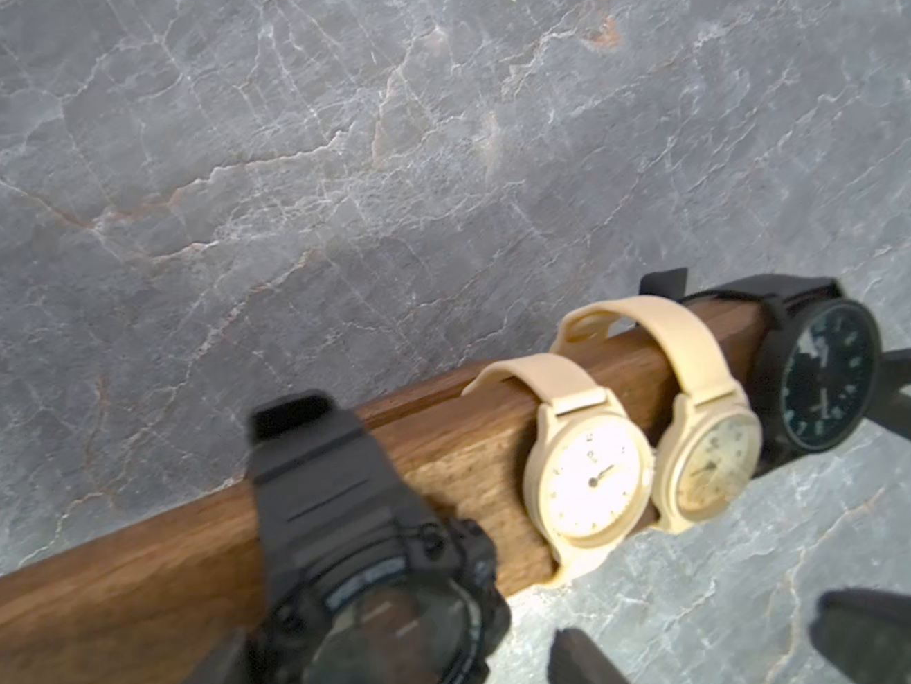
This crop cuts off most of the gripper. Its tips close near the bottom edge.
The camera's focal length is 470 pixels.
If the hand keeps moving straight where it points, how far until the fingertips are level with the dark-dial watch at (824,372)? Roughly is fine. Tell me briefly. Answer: Close to 0.05 m.
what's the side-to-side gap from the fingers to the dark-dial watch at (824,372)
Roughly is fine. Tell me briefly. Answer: Maybe 0.11 m to the right.
